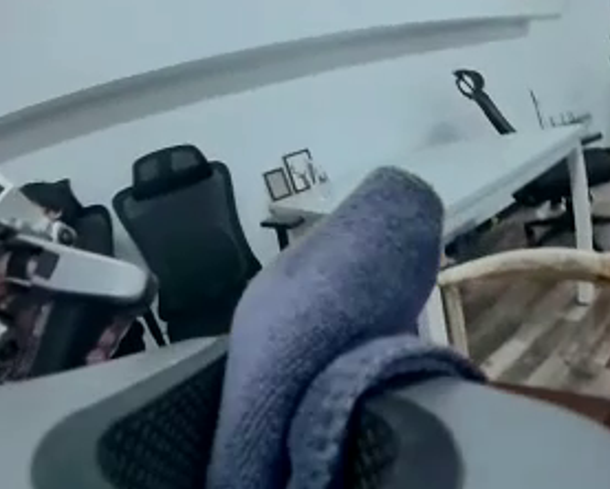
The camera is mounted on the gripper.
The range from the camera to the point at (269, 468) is 0.08 m.
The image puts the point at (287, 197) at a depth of 1.65 m.
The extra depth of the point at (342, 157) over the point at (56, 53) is 0.76 m.
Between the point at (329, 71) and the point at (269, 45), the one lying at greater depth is the point at (329, 71).
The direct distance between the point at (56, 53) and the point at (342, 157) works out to 1.47 m.
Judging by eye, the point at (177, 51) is 1.20 m from the camera.
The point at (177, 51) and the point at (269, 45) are 0.44 m apart.
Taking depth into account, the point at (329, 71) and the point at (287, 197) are 0.73 m apart.
